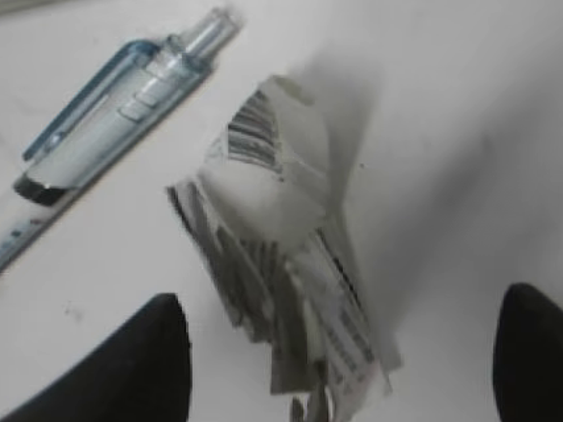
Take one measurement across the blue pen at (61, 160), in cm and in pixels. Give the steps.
True span ≈ 1.5 cm
Edges: (39, 137), (86, 187)
Apparent span = √((86 - 39)² + (187 - 137)²) = 69 px
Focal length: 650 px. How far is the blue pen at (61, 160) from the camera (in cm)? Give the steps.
Depth = focal length × true span / apparent span = 650 × 1.5 / 69 = 14.1 cm
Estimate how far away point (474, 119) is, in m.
0.14
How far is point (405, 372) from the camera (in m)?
0.17
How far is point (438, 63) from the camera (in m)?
0.14
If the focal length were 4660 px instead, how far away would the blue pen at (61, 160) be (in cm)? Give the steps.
Depth = focal length × true span / apparent span = 4660 × 1.5 / 69 = 101.3 cm
